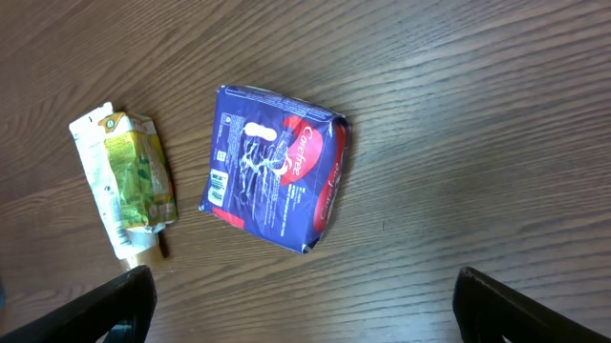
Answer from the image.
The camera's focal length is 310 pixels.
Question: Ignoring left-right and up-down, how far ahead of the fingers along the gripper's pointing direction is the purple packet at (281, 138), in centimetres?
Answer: 17.4

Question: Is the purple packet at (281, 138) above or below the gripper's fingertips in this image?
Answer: above

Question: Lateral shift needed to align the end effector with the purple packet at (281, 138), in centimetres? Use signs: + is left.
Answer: 1.9

